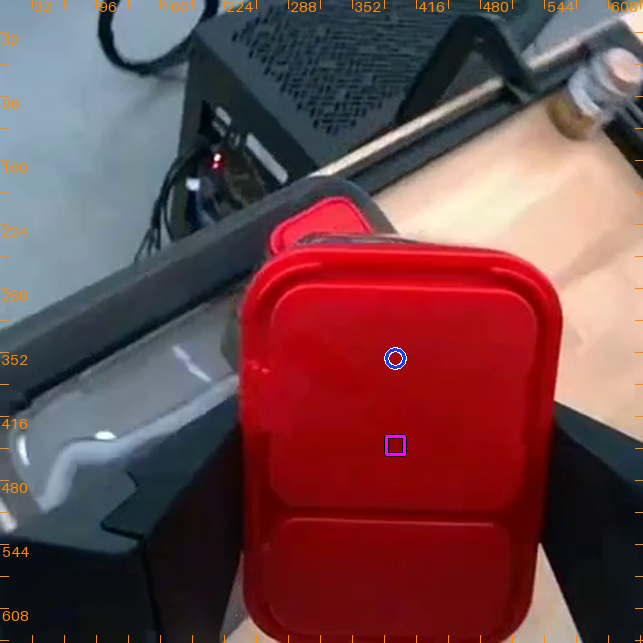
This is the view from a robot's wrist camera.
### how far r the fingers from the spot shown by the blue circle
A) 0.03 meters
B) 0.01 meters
A

